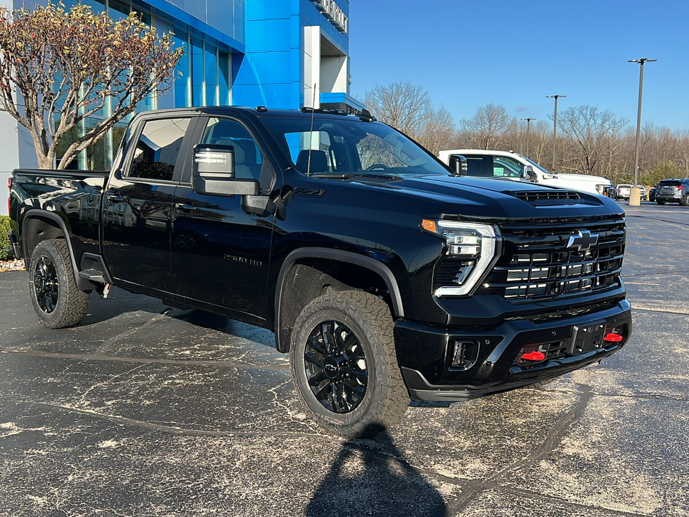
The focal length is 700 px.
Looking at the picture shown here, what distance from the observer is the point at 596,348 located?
396cm

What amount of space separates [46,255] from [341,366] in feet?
12.1

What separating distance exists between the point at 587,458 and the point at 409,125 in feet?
134

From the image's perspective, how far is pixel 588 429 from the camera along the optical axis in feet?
14.0

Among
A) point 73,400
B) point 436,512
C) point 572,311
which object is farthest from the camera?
point 73,400

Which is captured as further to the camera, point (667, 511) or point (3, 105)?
point (3, 105)

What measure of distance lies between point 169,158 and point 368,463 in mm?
2816

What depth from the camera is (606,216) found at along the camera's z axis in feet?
13.3

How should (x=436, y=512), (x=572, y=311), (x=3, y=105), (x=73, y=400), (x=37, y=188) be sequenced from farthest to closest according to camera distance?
(x=3, y=105), (x=37, y=188), (x=73, y=400), (x=572, y=311), (x=436, y=512)

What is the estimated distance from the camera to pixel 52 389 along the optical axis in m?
4.80

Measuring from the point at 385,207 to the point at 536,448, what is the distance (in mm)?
1613

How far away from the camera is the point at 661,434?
419 cm

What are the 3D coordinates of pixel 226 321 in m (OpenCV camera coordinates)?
(-1.21, 0.65, 7.13)

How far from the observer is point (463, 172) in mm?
5469

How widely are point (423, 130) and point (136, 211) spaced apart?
48783 mm

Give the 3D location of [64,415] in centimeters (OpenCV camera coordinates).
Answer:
(-175, 98, 430)

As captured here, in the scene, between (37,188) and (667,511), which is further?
(37,188)

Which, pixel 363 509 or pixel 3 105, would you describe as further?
pixel 3 105

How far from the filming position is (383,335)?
3.71 metres

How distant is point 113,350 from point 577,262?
3897 mm

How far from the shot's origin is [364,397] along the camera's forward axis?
3840 mm

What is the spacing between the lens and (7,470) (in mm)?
3499

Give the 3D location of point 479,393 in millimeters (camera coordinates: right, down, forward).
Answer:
(691, 695, 3616)
